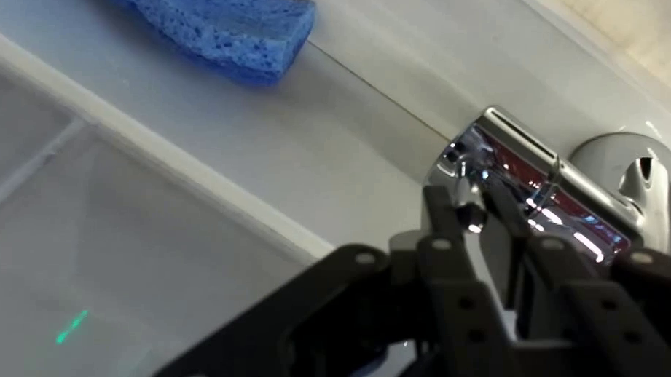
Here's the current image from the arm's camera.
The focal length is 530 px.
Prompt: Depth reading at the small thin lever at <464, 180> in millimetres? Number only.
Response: 209

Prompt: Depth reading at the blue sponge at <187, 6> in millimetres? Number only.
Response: 223

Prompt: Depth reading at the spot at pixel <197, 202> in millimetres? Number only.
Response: 229

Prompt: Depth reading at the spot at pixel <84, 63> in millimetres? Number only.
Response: 228

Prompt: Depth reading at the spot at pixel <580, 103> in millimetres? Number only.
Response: 254

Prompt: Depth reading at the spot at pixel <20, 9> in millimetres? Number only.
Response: 226

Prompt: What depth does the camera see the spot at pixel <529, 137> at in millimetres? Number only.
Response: 212

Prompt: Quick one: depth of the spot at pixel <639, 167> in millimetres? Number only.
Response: 252

